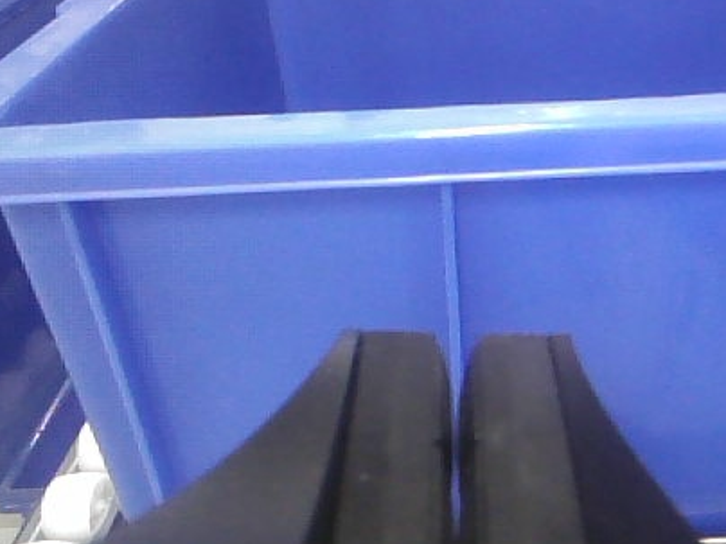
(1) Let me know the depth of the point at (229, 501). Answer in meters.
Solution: 0.081 m.
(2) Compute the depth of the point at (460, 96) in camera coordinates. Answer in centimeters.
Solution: 55.9 cm.
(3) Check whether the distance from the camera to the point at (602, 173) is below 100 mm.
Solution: No.
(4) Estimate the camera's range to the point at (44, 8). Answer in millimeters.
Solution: 432 mm.
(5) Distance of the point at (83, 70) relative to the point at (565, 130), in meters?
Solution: 0.164 m.
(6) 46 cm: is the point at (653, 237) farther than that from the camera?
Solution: No.
